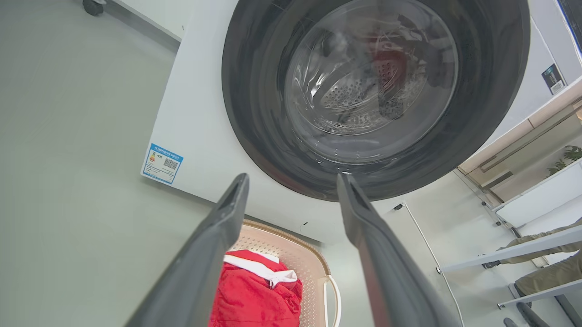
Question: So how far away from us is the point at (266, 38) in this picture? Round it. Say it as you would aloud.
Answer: Thirty-three centimetres

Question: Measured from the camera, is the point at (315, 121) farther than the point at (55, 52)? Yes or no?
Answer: No

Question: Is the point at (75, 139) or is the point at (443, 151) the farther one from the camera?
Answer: The point at (75, 139)

